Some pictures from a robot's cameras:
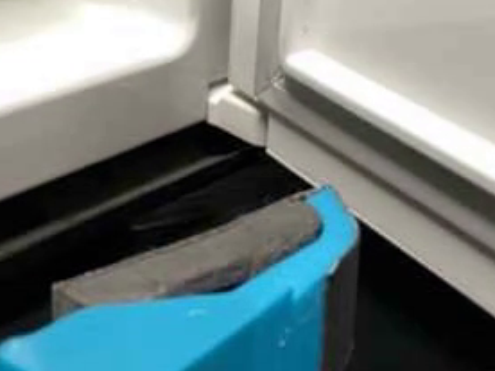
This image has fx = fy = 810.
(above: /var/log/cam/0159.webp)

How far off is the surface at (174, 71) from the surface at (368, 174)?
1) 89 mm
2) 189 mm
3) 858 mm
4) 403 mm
1)
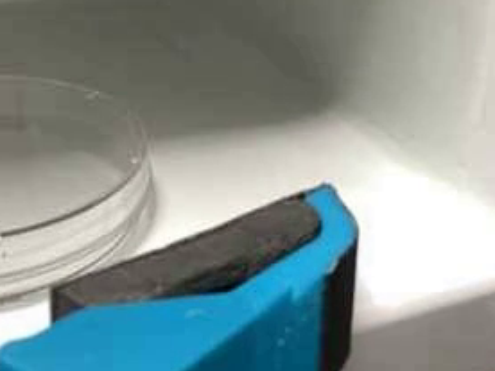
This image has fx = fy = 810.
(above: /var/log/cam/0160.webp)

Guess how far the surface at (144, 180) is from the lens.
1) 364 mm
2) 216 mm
2)
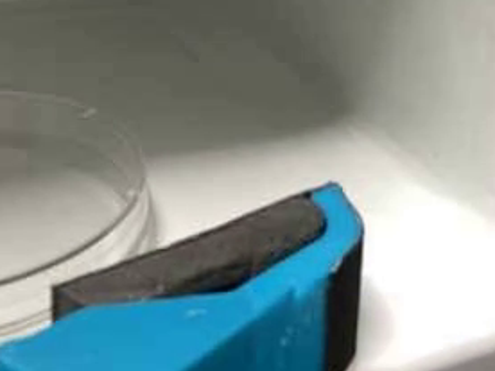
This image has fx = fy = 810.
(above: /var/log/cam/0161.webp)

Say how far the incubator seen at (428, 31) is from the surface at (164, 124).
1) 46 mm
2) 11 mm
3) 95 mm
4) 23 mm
3)
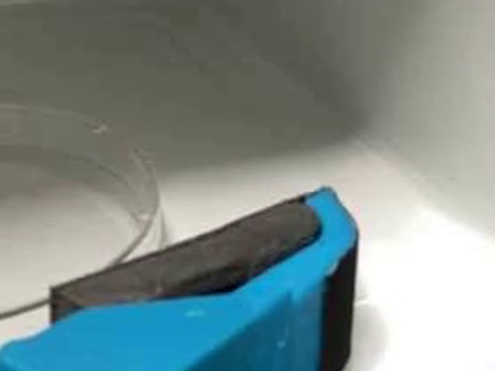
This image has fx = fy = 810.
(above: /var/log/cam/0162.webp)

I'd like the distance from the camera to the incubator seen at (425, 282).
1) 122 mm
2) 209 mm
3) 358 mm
2)
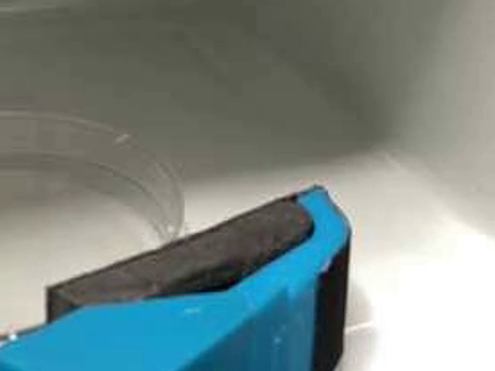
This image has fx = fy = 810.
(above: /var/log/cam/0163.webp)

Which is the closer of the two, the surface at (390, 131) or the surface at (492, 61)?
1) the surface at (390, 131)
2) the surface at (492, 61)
2)
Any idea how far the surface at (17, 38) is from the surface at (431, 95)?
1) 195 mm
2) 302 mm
1)
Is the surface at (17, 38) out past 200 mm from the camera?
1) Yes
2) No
1)
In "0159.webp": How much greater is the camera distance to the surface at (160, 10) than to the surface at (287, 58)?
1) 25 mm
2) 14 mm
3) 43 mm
3)
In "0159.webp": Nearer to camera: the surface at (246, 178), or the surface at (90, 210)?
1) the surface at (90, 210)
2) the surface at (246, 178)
1)
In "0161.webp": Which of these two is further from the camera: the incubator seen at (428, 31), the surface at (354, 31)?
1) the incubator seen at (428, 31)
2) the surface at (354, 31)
2)
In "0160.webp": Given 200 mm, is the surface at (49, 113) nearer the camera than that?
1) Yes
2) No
2)
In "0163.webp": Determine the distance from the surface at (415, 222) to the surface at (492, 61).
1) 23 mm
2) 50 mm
2)
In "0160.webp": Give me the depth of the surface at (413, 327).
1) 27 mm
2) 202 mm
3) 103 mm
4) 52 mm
2)
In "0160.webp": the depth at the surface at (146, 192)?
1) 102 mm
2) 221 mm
2)
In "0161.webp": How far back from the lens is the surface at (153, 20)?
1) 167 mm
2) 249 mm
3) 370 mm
3)
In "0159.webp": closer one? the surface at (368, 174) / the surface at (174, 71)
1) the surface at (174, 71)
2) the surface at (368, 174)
2)
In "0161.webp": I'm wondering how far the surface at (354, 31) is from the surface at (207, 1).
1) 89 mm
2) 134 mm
2)
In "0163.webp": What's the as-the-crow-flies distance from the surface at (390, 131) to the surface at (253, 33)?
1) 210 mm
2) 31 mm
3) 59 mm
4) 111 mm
4)
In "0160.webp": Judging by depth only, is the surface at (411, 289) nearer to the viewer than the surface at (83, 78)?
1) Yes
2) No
1)
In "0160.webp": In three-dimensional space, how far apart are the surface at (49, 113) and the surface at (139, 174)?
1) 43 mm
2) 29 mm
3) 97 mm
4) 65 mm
4)
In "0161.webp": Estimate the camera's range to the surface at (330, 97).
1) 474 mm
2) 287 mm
2)
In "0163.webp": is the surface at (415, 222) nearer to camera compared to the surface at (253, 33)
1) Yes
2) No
1)
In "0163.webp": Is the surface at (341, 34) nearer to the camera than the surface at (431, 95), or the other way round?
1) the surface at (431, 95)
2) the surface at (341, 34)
1)
